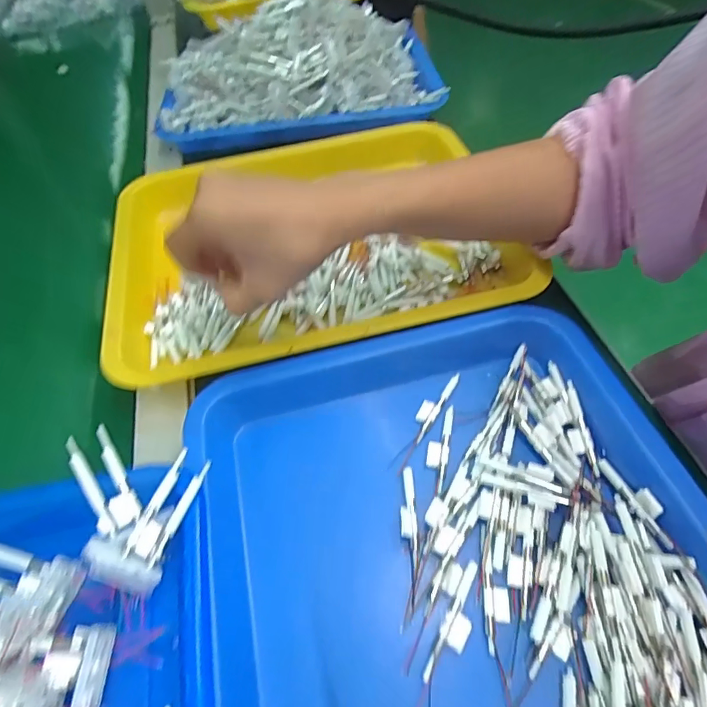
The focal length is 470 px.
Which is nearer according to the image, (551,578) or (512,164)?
(551,578)

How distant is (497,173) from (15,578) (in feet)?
1.156

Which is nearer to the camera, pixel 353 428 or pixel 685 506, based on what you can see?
pixel 685 506

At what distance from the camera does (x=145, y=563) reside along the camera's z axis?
0.233 metres

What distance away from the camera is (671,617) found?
23.0 cm

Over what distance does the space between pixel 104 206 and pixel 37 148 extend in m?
0.172

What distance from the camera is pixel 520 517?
0.856 feet

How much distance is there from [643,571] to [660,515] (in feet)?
0.109

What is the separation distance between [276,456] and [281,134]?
37.4 centimetres

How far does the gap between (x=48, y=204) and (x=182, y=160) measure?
0.644m

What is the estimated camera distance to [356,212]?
10.91 inches

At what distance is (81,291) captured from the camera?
1.040 m

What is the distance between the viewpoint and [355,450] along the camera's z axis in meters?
0.322

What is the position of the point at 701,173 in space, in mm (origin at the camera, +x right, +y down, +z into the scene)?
(166, -86, 224)

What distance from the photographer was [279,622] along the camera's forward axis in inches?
10.24

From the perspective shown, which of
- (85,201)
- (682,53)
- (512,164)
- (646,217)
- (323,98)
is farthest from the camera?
(85,201)

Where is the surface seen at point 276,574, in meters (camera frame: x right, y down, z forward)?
(-0.046, 0.131, 0.277)

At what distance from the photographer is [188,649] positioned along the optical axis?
23.3 centimetres

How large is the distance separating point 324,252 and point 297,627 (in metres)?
0.215

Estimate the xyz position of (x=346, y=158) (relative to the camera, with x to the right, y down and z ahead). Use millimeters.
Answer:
(-7, -197, 475)

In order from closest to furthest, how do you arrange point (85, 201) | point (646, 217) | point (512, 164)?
point (646, 217), point (512, 164), point (85, 201)

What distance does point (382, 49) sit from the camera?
0.515m

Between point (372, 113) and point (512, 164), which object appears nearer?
point (512, 164)
